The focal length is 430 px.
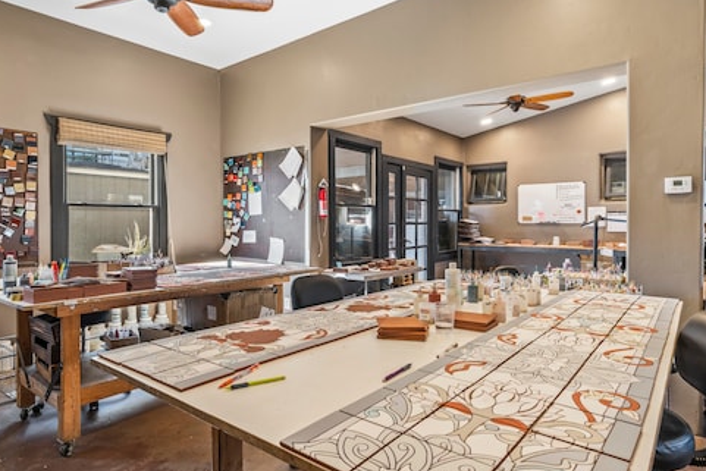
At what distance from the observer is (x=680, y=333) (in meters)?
1.84

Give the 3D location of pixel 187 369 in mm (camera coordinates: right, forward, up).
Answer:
(-487, 1250, -386)

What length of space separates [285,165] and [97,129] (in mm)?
1839

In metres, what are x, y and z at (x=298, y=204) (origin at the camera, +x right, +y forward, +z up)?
(-0.57, 4.39, 0.33)

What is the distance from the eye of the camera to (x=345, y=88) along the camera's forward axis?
158 inches

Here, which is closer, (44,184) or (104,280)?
(104,280)

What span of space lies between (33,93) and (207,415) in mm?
3915

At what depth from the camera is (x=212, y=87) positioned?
197 inches

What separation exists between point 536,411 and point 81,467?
227cm

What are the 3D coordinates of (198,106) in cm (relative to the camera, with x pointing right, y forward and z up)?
(-182, 485, 153)

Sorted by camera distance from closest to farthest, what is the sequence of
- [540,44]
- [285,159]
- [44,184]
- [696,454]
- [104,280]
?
1. [696,454]
2. [104,280]
3. [540,44]
4. [44,184]
5. [285,159]

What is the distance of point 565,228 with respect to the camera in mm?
6488

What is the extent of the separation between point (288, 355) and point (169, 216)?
3.71 meters

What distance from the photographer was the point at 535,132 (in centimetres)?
664

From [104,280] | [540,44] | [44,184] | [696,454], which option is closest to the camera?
[696,454]

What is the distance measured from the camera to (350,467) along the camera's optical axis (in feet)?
2.54

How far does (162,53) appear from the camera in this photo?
14.5 ft

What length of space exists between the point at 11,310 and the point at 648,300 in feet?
15.2

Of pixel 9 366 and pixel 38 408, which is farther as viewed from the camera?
pixel 9 366

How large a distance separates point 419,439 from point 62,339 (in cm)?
219

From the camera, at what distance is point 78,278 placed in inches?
97.2

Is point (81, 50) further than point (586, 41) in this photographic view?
Yes

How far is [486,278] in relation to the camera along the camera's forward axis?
2511mm
